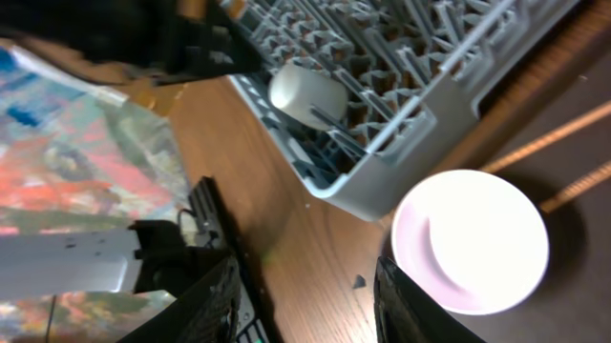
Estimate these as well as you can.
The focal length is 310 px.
Checking the white cup against the plate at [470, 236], the one nearer my gripper is the plate.
